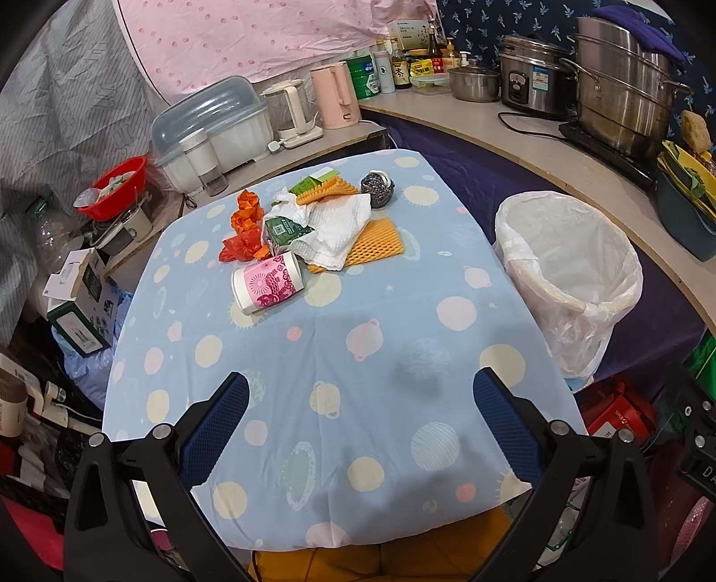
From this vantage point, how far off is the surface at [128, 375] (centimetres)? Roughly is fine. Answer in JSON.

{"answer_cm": 32}

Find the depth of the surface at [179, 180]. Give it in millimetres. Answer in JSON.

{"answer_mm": 677}

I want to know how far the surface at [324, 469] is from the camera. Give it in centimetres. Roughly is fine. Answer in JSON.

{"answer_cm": 22}

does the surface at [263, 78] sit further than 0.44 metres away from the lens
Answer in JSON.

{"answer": true}

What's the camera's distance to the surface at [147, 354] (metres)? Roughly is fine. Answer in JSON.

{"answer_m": 0.34}

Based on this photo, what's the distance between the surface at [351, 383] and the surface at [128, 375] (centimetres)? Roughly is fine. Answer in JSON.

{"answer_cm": 38}

